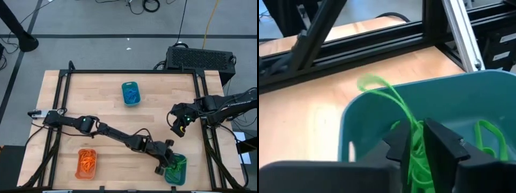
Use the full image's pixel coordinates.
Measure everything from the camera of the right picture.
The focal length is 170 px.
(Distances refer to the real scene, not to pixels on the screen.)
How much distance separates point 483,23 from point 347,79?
0.262m

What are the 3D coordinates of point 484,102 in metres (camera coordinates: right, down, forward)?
(0.102, 0.006, 0.174)

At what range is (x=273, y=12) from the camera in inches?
20.08

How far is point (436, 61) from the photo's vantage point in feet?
0.884

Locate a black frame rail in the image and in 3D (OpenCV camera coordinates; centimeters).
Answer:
(367, 43), at (-3.3, -9.2, 30.3)

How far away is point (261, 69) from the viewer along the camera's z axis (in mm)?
260

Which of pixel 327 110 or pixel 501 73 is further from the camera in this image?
pixel 327 110

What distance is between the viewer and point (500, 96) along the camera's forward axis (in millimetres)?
163

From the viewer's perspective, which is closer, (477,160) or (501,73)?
(477,160)

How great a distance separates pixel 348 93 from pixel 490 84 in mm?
172

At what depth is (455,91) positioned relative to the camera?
0.168 metres

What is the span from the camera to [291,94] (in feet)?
0.815

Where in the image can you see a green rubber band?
(413, 133)

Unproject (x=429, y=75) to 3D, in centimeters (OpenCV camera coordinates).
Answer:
(6.1, -3.1, 24.8)

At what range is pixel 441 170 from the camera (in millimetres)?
73

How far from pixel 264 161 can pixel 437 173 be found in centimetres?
18.0

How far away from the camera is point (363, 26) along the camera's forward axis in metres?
0.392

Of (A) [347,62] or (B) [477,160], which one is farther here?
(A) [347,62]

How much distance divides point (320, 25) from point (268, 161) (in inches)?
6.49
